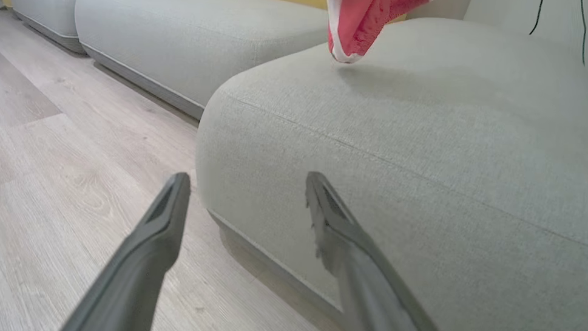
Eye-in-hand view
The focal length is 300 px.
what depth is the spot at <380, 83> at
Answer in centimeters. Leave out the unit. 44.0
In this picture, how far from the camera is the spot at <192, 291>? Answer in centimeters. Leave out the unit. 52.6
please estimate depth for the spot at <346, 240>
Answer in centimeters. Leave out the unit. 8.0
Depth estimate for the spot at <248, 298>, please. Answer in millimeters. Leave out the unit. 537
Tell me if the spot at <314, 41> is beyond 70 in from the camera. No.
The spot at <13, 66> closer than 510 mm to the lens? No.
